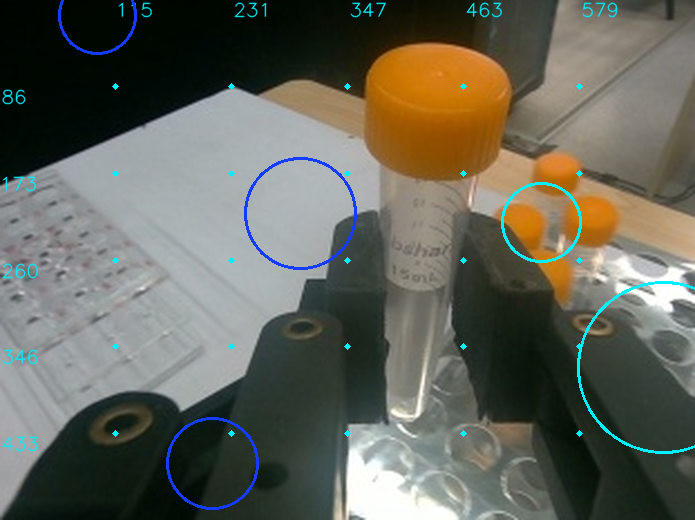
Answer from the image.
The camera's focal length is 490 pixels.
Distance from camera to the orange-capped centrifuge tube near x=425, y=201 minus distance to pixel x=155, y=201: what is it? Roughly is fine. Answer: -37 cm.
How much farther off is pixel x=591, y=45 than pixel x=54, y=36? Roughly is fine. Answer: 176 cm.
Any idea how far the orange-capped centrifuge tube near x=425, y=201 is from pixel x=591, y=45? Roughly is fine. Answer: 297 cm.
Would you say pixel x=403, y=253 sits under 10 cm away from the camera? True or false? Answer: True.
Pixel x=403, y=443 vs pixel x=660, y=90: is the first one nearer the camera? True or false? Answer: True.
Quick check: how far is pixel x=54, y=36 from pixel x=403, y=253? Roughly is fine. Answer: 84 cm.
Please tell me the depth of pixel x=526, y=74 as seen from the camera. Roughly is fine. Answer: 184 cm.
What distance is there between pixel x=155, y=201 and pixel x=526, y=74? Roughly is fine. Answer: 177 cm.
